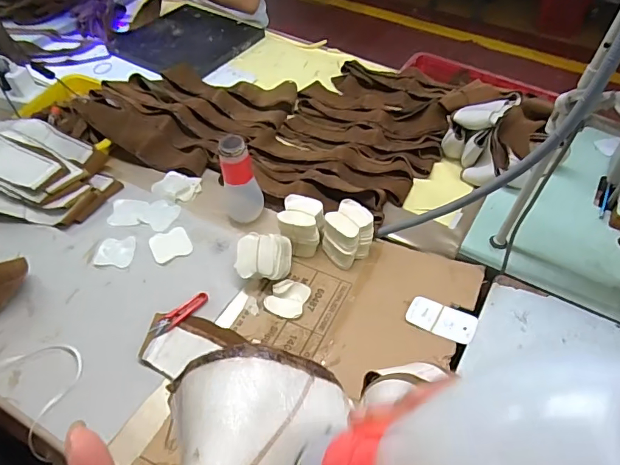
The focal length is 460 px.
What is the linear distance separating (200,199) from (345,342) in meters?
0.408

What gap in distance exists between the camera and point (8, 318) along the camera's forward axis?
0.760m

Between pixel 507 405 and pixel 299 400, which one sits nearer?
pixel 299 400

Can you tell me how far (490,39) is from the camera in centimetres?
252.9

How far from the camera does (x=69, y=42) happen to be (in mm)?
1275

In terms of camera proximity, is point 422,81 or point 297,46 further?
point 297,46

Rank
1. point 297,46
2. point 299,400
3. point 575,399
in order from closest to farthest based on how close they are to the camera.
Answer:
point 299,400
point 575,399
point 297,46

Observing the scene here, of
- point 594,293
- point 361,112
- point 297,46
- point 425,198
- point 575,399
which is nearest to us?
point 575,399

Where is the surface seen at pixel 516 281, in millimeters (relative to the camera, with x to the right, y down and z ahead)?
(335, 79, 719)

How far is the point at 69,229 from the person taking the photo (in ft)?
2.871

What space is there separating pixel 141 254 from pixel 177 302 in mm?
120

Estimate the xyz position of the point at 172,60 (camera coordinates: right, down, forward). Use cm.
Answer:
(-34.9, -44.1, 121.0)

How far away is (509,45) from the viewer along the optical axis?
8.042ft

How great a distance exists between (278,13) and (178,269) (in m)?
2.238

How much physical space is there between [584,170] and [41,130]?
1106mm

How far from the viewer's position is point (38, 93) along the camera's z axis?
1103 millimetres

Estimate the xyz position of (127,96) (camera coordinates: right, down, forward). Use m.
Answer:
(-0.388, -0.291, 1.020)

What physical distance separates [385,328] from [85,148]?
70.1 centimetres

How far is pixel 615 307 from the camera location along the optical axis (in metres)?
0.672

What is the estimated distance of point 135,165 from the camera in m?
0.975

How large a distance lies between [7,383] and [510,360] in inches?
28.04

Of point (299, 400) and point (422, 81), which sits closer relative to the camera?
point (299, 400)

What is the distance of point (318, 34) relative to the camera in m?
2.710
